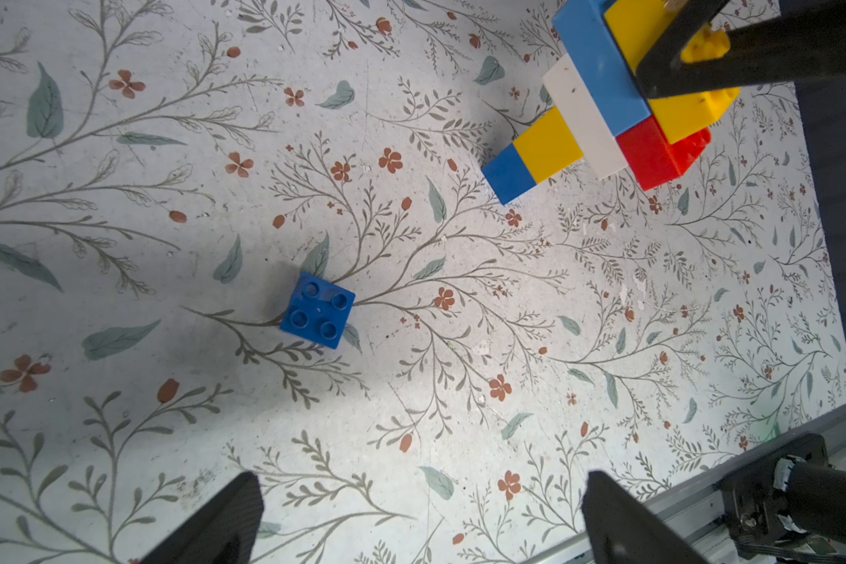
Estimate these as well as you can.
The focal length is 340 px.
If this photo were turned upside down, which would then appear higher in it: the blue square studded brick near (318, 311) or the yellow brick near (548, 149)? the blue square studded brick
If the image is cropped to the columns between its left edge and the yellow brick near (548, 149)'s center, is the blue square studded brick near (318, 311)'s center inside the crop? yes
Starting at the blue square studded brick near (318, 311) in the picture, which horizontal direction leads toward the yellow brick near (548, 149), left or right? right
